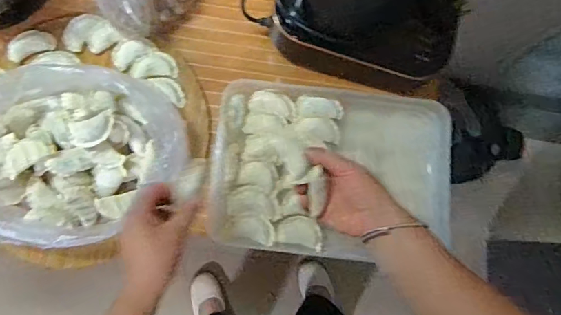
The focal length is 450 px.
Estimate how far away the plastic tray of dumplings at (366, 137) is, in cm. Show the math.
Endpoints: (209, 170), (449, 170)
Physical size ≈ 32.3 cm
Apparent size = 449 - 209 = 240 px
Distance from the camera = focal length × physical size / apparent size = 450 × 32.3 / 240 = 60.6 cm
